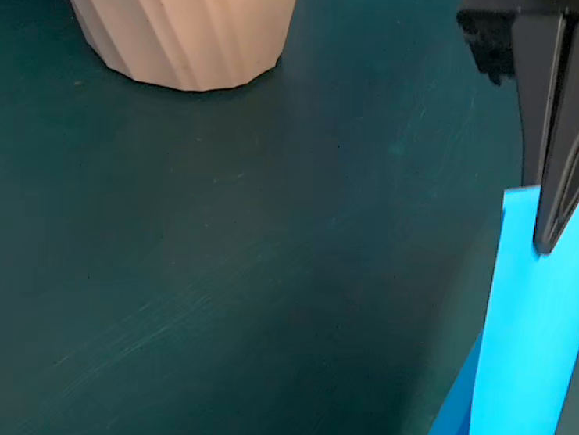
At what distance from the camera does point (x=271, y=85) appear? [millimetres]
Looks like 444 millimetres.
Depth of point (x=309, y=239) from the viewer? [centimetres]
35.1 centimetres or so.
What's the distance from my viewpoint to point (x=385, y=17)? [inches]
I'd say 20.7 inches.
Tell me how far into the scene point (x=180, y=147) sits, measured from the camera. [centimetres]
The camera is 39.5 centimetres from point (x=180, y=147).
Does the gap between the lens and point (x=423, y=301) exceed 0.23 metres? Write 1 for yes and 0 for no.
1
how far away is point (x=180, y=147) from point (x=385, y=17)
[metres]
Roughly 0.256 metres in a straight line.
